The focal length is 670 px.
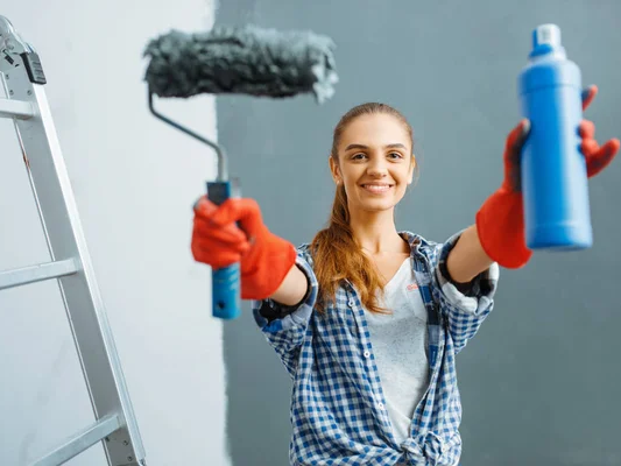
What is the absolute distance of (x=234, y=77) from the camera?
86cm

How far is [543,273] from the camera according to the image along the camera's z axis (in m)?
1.88

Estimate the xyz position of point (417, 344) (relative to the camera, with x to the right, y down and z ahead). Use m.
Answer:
(0.20, 0.21, 1.25)

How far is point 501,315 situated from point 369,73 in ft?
2.57

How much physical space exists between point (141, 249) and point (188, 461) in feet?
2.01

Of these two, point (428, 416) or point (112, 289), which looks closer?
point (428, 416)

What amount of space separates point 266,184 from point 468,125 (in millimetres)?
603

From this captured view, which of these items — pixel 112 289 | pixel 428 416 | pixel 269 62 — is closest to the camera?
pixel 269 62

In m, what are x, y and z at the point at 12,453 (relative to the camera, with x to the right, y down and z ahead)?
(-0.70, 0.52, 1.59)

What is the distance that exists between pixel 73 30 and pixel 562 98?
51.6 inches

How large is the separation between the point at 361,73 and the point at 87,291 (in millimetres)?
1024

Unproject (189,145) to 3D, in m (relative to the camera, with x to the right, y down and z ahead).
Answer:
(-0.34, -0.24, 1.88)

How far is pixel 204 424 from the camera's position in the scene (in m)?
1.92

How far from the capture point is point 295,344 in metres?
1.21

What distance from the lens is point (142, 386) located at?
6.01 ft

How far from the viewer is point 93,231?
177 cm

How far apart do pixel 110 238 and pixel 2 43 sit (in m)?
0.64

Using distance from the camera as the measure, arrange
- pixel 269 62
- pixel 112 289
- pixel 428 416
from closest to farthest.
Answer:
pixel 269 62
pixel 428 416
pixel 112 289

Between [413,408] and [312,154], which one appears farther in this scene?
[312,154]

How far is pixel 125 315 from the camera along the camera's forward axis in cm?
180

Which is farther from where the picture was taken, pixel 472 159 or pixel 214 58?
pixel 472 159

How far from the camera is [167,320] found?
6.08 ft

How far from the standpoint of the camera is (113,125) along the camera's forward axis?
179 cm
